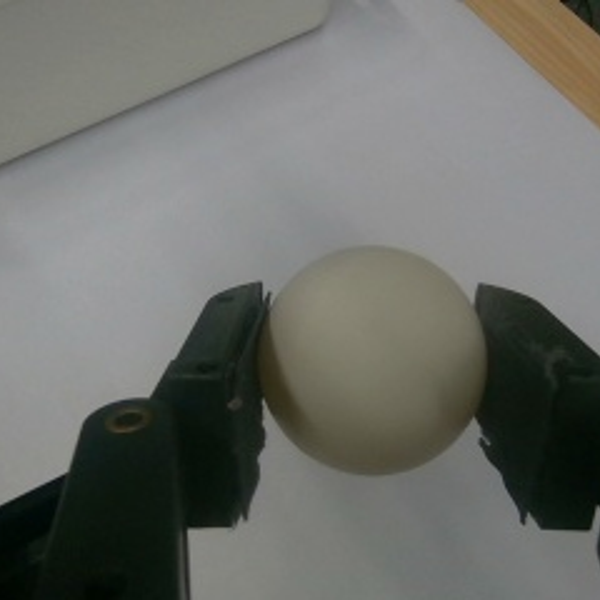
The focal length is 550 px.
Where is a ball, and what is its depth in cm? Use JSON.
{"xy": [371, 358], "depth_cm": 8.4}
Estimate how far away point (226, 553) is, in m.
0.23
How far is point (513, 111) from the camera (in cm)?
35.2
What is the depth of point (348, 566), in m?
0.23
